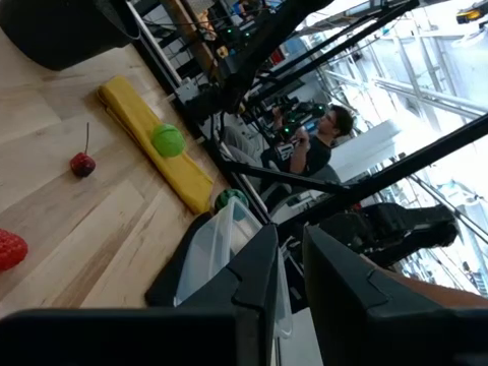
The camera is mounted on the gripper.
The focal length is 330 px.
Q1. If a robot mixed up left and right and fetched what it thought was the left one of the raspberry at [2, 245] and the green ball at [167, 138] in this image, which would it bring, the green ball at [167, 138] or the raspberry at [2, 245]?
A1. the green ball

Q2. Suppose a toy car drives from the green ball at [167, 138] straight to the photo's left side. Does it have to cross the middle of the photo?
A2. no

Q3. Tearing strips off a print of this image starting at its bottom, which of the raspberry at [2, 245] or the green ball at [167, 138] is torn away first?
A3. the raspberry

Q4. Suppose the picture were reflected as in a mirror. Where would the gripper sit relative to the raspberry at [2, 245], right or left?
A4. left

